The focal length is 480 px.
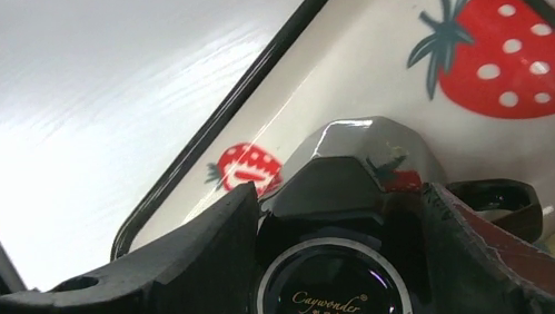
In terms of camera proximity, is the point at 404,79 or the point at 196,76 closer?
the point at 404,79

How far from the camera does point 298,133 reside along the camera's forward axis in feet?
0.819

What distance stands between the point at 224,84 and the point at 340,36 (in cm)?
6.7

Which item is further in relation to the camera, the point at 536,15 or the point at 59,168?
the point at 59,168

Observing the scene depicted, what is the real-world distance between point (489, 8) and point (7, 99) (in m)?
0.268

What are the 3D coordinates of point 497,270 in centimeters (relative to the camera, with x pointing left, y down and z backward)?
(-3.7, 1.9, -7.7)

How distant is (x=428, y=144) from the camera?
0.232 meters

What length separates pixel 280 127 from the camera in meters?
0.251

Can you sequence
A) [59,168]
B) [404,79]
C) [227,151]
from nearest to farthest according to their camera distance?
[404,79] → [227,151] → [59,168]

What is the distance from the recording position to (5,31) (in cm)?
28.6

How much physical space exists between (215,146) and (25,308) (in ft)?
0.699

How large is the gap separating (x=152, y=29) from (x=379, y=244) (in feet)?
0.596

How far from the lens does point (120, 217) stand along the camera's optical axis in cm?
29.2

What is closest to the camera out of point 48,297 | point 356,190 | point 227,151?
point 48,297

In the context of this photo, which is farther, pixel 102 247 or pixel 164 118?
pixel 102 247

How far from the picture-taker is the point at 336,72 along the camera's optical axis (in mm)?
238

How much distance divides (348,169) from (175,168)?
0.131 meters

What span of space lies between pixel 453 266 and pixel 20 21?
27.2 centimetres

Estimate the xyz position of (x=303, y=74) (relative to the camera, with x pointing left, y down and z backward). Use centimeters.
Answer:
(-1.4, -4.2, -24.2)

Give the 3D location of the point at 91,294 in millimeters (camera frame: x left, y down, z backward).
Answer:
(25, 19, -70)

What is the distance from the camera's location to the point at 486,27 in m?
0.212

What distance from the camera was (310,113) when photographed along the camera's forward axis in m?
0.246

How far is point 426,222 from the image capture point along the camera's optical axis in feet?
0.447
